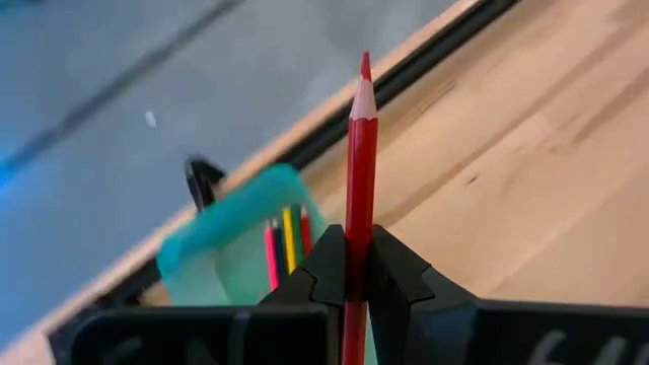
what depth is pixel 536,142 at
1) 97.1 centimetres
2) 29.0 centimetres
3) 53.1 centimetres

2

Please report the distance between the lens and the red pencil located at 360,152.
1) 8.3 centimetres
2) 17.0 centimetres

1

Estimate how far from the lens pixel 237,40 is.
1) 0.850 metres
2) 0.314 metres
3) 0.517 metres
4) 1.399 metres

4

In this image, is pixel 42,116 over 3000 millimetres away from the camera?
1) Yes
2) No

2

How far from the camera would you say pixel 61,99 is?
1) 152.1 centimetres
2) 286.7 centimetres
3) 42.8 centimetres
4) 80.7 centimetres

1

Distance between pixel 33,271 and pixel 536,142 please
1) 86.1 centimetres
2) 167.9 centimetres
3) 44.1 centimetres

2

